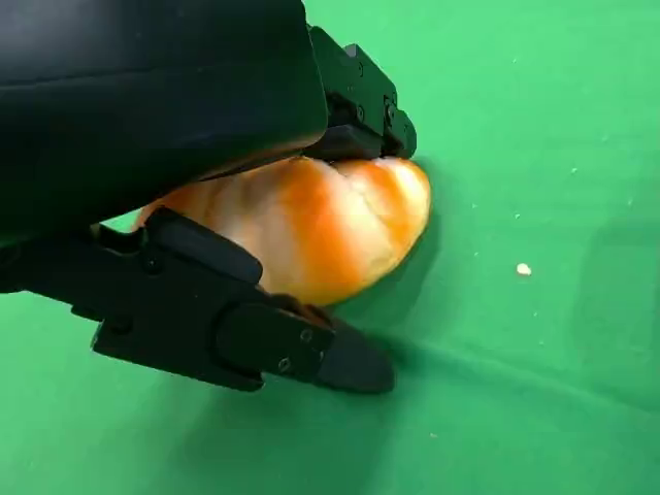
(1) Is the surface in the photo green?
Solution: Yes, it's green.
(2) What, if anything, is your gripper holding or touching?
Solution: It is holding a rounded orange and cream object that looks like a bread roll.
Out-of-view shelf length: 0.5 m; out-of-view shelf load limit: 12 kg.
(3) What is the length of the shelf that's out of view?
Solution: The shelf is 0.5 m long.
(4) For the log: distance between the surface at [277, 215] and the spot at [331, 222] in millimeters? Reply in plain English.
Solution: Somewhere around 15 millimetres.
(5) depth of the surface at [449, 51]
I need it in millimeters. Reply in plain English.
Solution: 250 millimetres or so.
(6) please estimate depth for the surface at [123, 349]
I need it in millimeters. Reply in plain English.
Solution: That's 76 millimetres.
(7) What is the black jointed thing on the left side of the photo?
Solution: Your gripper.
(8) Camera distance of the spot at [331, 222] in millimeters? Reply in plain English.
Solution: Estimated at 116 millimetres.
